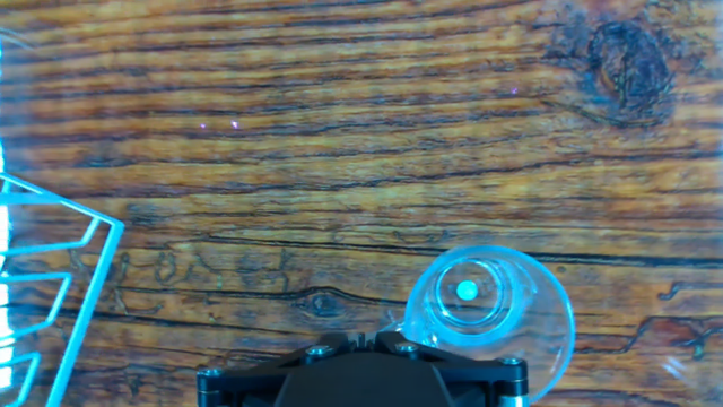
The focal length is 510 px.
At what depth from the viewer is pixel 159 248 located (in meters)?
0.438

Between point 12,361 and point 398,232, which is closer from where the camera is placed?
point 398,232

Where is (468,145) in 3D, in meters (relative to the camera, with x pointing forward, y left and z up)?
(0.407, -0.081, 0.052)

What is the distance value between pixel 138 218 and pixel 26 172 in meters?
0.114

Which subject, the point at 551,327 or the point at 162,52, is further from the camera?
the point at 162,52

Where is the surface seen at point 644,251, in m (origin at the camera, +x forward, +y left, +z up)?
(0.390, -0.212, -0.031)

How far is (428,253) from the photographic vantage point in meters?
0.410

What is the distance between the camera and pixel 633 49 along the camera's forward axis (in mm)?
393

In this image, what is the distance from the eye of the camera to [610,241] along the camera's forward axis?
0.393 meters

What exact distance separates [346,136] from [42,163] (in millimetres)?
272

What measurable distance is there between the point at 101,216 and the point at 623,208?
42.4 centimetres

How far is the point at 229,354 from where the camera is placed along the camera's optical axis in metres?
0.429

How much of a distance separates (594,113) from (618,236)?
3.79 inches

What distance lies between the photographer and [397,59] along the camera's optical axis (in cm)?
41.4

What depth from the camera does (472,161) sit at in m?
0.406

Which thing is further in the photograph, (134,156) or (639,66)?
(134,156)

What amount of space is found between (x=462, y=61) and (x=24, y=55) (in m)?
0.386

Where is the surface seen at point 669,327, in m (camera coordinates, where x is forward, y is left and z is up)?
(0.387, -0.229, -0.088)

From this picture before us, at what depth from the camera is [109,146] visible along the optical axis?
0.444 metres

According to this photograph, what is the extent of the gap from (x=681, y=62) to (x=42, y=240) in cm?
54.7

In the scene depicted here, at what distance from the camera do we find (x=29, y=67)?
0.454 meters
